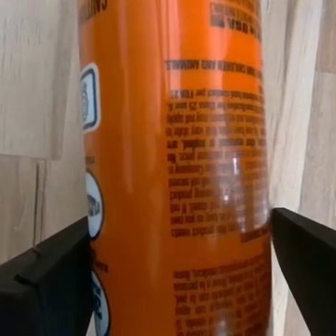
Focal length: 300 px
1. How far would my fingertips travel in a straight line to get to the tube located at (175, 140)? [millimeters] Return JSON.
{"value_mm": 46}
